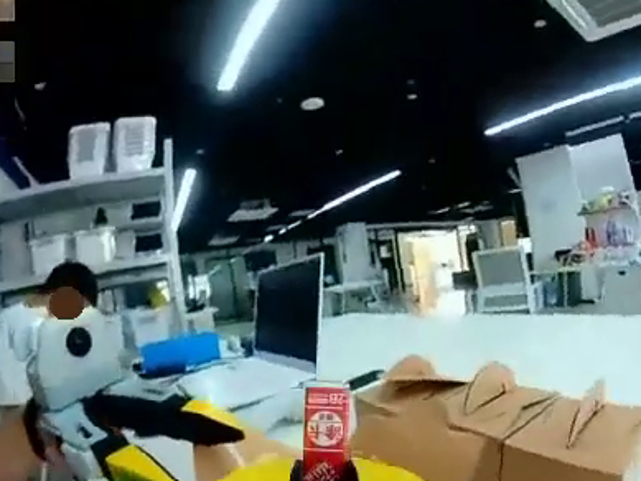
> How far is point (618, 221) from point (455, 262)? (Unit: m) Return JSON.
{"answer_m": 2.857}
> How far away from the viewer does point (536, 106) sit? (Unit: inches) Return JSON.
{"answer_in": 122.1}
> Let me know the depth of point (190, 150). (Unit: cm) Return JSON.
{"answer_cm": 376.6}
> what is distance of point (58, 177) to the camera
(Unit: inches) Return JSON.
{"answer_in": 123.7}
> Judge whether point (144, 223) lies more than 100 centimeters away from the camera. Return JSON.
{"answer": true}
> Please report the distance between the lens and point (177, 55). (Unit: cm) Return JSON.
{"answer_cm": 217.1}
